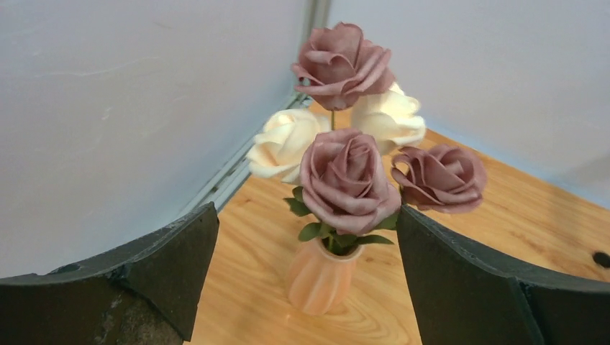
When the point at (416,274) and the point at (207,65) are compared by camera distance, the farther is the point at (207,65).
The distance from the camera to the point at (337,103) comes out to 15.4 cm.
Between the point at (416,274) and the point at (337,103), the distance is 8.6 cm.
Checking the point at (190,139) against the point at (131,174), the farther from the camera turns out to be the point at (190,139).
